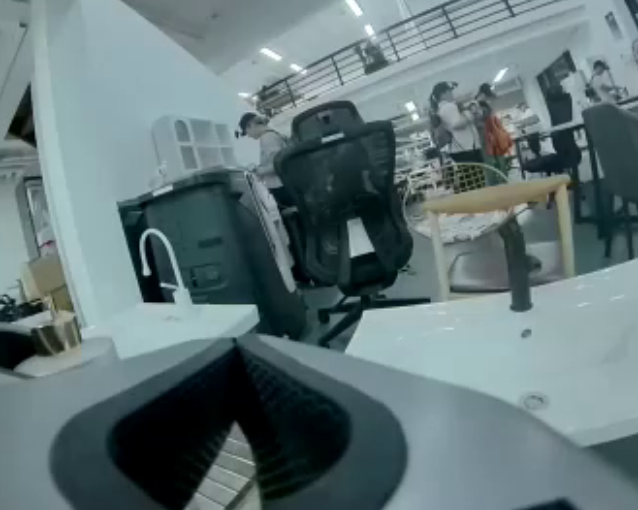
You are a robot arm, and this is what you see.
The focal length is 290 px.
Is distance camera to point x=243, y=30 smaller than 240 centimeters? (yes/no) No.
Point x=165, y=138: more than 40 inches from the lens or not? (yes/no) Yes.
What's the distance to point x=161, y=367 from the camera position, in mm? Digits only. 85
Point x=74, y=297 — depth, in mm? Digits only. 1169
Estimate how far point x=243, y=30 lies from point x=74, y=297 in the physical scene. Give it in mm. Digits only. 6703
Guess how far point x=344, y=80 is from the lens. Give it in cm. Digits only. 571.2
